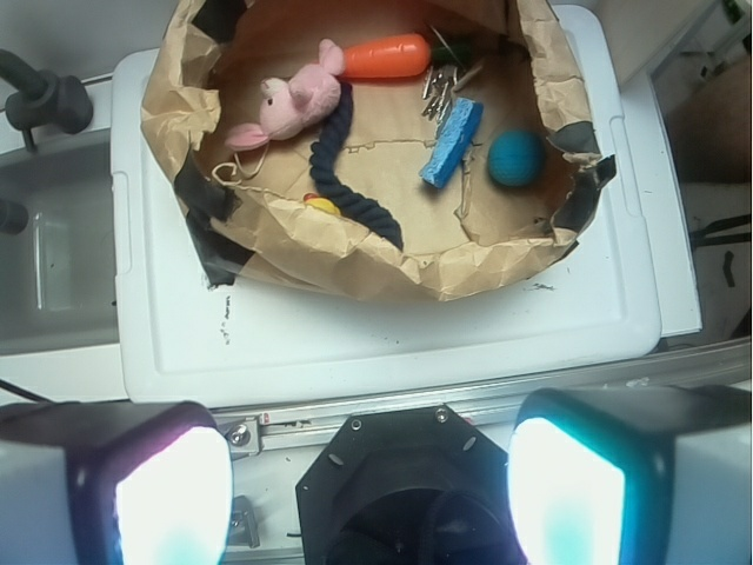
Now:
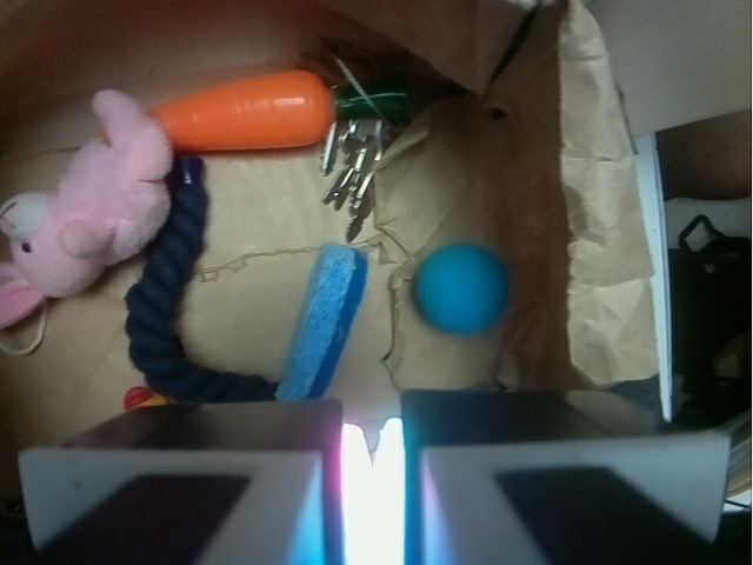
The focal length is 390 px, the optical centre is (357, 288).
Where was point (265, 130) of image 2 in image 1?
[393, 66]
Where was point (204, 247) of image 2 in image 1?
[350, 133]
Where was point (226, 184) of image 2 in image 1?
[364, 101]
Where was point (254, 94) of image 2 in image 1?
[389, 47]
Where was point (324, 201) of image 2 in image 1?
[422, 114]
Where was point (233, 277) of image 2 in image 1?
[365, 151]
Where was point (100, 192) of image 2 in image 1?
[311, 79]
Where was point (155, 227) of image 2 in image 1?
[332, 104]
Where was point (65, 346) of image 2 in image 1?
[266, 180]
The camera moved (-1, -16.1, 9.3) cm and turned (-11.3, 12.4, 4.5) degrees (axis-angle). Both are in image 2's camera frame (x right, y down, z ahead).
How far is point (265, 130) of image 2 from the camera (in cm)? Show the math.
In image 1: (393, 66)
Lens distortion: small
Corrected for the turn = (393, 66) rotated by (11.3, -12.4, -4.5) degrees = (283, -52)
Parallax in y = -52 - 130 = -182 px
Pixels from centre = -52 - 288 = -340 px
Depth = (focal length * move down - pixels from centre * move ahead) / parallax = (390 * (-16.1) - (-340) * 9.3) / (-182) = (-6279 - (-3162)) / (-182) = -3117 / (-182) = 17.1 cm
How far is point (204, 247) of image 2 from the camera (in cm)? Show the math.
In image 1: (350, 133)
Lens distortion: small
Corrected for the turn = (350, 133) rotated by (11.3, -12.4, -4.5) degrees = (241, 32)
Parallax in y = 32 - 247 = -215 px
Pixels from centre = 32 - 288 = -256 px
Depth = (focal length * move down - pixels from centre * move ahead) / parallax = (390 * (-16.1) - (-256) * 9.3) / (-215) = (-6279 - (-2380.8)) / (-215) = -3898.2 / (-215) = 18.1 cm
